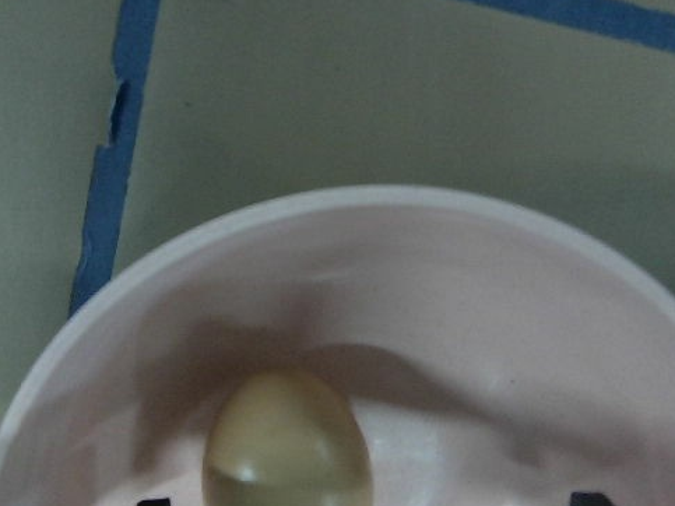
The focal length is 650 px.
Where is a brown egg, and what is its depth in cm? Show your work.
Position in the image: (287, 503)
Opposite edges: (203, 487), (372, 487)
Apparent span = 372 − 203 = 169 px
Real span ≈ 4.1 cm
Distance from the camera = focal length × real span / apparent span = 650 × 4.1 / 169 = 15.8 cm
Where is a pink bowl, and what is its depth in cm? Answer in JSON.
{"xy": [492, 308], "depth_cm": 15.6}
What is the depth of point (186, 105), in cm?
17.3
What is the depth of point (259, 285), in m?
0.154
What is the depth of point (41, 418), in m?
0.117
